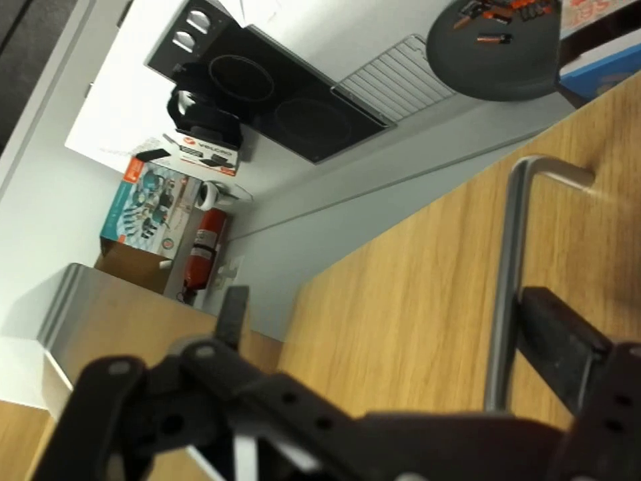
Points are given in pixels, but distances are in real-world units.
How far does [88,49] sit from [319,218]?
121.5 centimetres

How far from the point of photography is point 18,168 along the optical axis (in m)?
1.598

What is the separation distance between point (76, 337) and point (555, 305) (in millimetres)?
416

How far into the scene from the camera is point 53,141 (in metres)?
1.679

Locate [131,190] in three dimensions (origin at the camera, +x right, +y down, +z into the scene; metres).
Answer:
(-0.605, -0.160, 1.527)

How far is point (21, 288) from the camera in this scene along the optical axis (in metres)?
1.538

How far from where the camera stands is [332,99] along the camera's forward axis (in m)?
1.084

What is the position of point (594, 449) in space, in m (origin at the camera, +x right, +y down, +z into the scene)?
(0.042, 0.033, 0.080)

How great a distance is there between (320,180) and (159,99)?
0.483 meters

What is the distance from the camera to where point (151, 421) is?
4.27 inches

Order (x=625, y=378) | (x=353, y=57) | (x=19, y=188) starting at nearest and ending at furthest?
(x=625, y=378)
(x=353, y=57)
(x=19, y=188)

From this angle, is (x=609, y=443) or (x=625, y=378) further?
(x=625, y=378)

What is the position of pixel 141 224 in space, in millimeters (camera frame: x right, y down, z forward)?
(-567, -52, 1508)

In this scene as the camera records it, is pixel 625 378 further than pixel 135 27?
No

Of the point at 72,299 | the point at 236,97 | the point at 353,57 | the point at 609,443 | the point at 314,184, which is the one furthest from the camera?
the point at 314,184

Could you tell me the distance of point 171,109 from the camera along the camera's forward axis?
3.828ft

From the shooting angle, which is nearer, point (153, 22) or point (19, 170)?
point (153, 22)

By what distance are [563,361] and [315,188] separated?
4.172 feet

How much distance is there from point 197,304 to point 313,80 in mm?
1030

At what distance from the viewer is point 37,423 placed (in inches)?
84.74

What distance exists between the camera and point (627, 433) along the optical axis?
0.284 ft

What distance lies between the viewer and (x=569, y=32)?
0.609 metres

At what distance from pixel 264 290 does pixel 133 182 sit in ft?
1.846
